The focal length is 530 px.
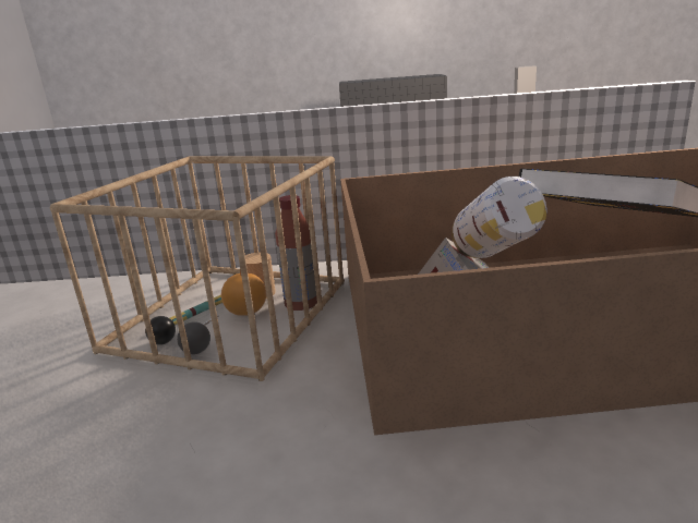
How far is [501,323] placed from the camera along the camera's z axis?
1.612 ft

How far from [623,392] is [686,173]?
51.4 cm

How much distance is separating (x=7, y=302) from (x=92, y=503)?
0.57 metres

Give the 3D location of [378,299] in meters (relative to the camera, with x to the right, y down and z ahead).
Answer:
(0.027, 0.034, 0.473)

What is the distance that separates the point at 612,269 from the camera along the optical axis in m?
0.48

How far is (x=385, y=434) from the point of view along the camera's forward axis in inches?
20.91

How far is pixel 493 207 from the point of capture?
579 millimetres

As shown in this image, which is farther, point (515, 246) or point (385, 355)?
point (515, 246)

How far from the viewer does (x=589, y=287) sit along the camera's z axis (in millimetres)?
483

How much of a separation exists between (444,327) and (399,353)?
4.9cm

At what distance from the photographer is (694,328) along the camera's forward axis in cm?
50.8

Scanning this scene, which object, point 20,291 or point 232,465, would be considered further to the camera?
point 20,291

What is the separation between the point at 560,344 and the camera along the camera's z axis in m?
0.51

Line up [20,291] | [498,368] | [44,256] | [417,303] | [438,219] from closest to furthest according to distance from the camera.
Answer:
[417,303] < [498,368] < [438,219] < [20,291] < [44,256]

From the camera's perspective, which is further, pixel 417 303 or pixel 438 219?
pixel 438 219

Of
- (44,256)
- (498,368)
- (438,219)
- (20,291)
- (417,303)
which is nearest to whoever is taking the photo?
(417,303)

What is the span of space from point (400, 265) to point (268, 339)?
0.28 metres

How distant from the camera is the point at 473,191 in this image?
852 mm

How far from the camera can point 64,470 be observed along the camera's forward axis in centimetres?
51.7

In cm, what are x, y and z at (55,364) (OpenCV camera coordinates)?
(-39.2, 13.7, 70.2)

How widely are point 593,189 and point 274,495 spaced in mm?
450

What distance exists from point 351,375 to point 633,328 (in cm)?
30.5

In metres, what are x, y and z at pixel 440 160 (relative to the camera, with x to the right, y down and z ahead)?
(0.218, -0.241, 1.259)
